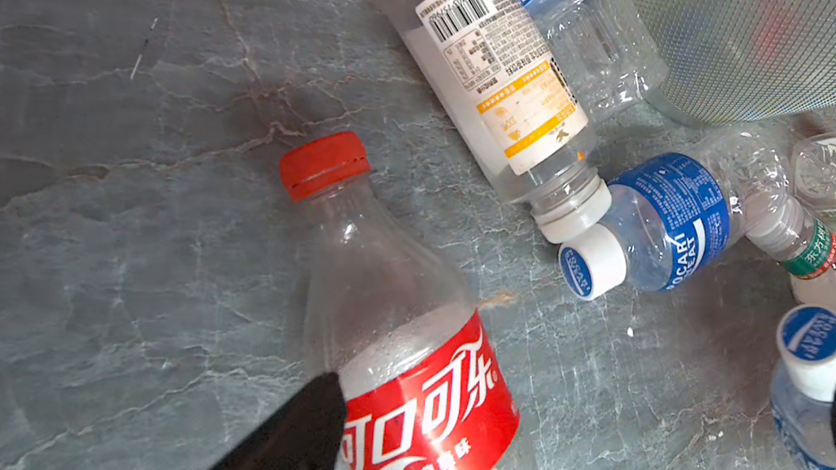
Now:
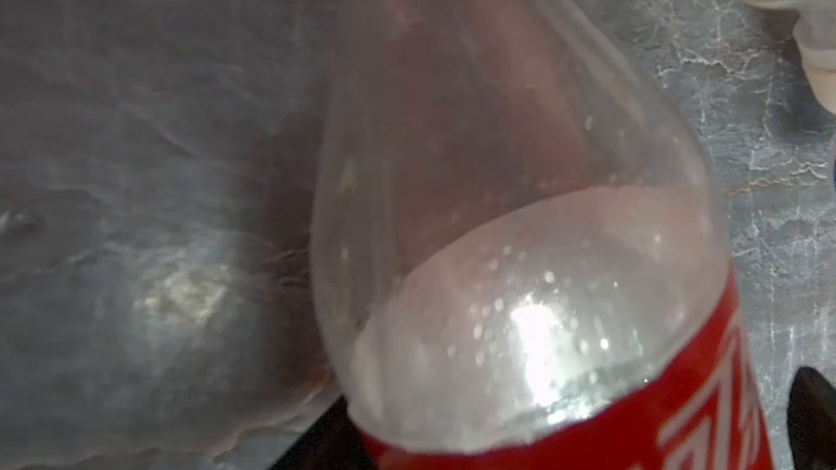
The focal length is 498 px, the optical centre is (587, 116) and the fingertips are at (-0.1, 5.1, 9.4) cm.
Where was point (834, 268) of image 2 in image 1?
[592, 328]
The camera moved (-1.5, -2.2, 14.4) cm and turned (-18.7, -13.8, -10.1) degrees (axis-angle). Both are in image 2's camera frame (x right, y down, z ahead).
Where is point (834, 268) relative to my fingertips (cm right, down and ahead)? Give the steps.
Same point in image 1: (592, 328)
Lens distortion: small
Without the rotation = (592, 328) rotated by (18.7, 13.8, 10.1) degrees = (688, 165)
Parallax in x = 688 − 834 = -146 px
Pixels from centre = 688 − 587 = 101 px
Depth = (focal length × move right − pixels from centre × move ahead) ÷ parallax = (498 × (-1.5) − 101 × 14.4) ÷ (-146) = (-747 − 1454.4) ÷ (-146) = -2201.4 ÷ (-146) = 15.1 cm
Right of the camera ≈ 7.5 cm
Down from the camera ≈ 4.3 cm
Offset = (right, down, depth) − fingertips = (7.5, 4.3, 15.1) − (-0.1, 5.1, 9.4) = (7.6, -0.8, 5.7) cm
Between the fingers? no
